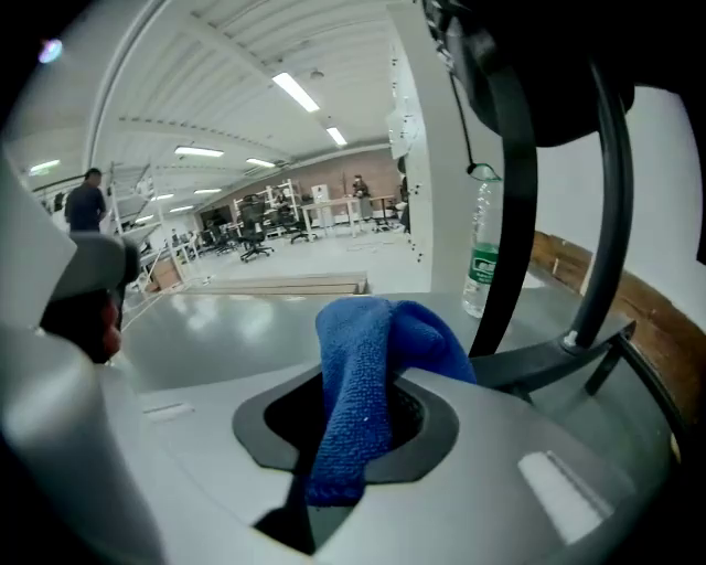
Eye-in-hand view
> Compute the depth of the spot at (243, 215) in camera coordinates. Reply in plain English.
The camera is 2615 mm from the spot at (243, 215).
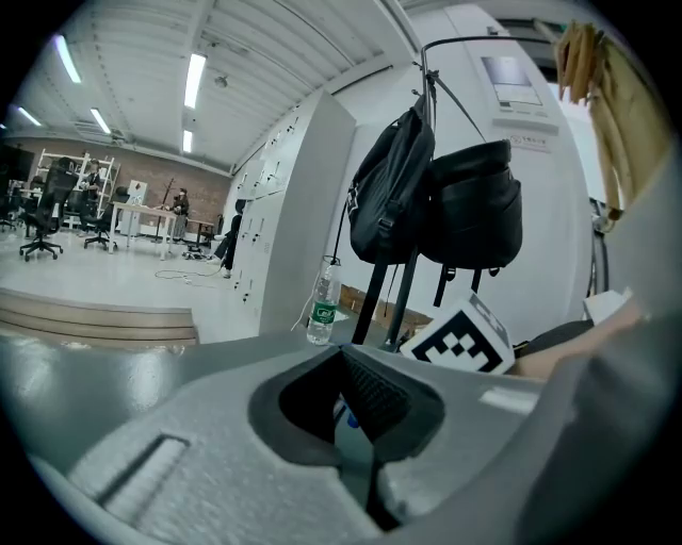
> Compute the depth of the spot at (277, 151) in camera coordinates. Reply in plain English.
The camera is 1082 mm from the spot at (277, 151).
